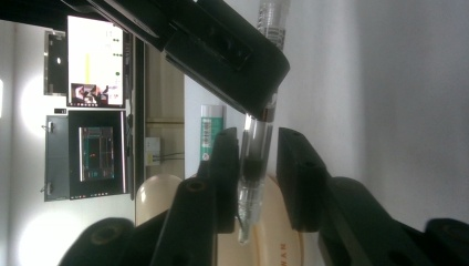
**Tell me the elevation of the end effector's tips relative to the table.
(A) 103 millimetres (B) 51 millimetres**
B

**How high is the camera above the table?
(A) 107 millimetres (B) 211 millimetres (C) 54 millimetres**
A

